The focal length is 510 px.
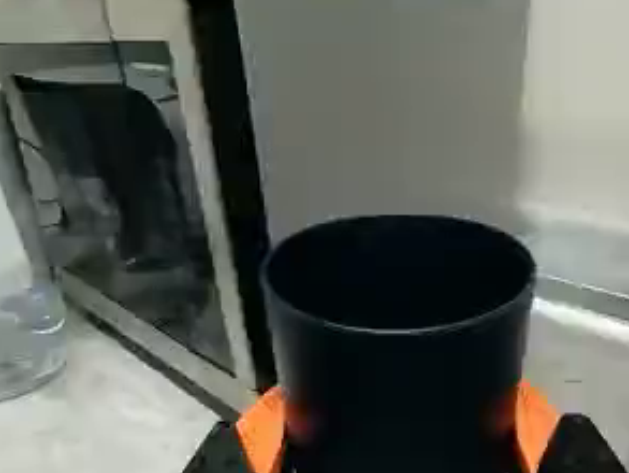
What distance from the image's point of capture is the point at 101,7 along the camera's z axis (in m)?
0.343

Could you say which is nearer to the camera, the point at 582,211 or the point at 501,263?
the point at 501,263

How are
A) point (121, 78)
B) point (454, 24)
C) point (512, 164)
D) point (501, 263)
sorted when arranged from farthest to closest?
point (512, 164), point (454, 24), point (121, 78), point (501, 263)

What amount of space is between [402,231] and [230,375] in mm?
246

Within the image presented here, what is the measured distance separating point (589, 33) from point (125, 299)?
0.535 m

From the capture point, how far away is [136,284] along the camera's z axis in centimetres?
46.9

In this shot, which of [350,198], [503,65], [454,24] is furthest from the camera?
[503,65]

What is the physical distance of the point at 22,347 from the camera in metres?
0.491

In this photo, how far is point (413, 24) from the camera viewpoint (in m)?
0.395

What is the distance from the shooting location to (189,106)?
12.10 inches

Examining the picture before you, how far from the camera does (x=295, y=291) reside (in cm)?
16.3

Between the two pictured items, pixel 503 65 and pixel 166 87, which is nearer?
pixel 166 87

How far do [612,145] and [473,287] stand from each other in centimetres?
47.7

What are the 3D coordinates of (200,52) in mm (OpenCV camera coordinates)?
(-56, -92, 293)

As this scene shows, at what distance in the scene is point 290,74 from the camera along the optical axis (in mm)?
329

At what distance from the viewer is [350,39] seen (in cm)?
35.6

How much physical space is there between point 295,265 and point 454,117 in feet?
1.127

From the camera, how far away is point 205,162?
1.036 feet

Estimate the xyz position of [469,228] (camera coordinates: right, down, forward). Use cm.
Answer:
(5.1, -0.2, 16.7)

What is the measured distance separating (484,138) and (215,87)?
296 millimetres

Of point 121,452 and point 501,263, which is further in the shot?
point 121,452

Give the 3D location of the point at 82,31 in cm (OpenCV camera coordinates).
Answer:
(-14.3, -12.6, 37.1)

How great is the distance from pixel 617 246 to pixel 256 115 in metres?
0.436
